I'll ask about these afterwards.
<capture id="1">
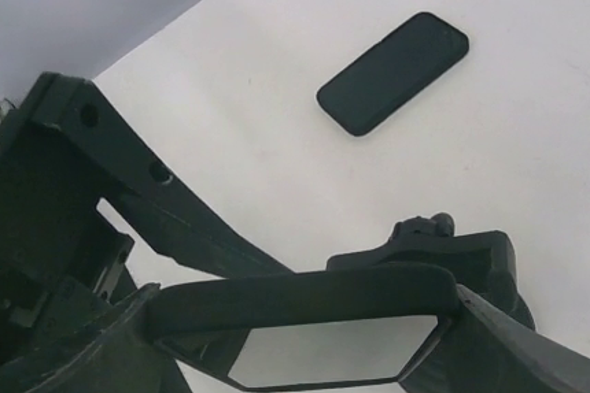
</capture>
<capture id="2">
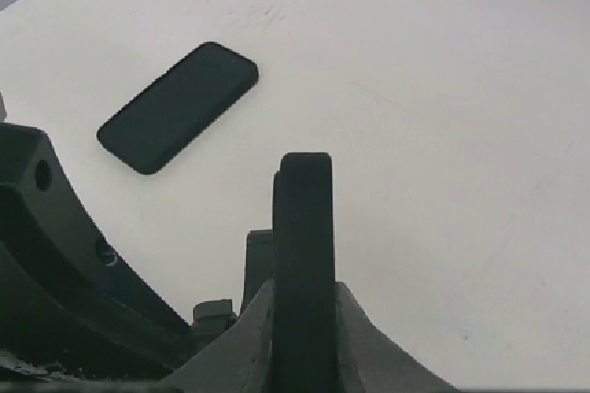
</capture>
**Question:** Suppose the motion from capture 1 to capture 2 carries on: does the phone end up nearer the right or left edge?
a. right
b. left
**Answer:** b.

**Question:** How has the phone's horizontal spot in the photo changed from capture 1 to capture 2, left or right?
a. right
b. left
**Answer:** b.

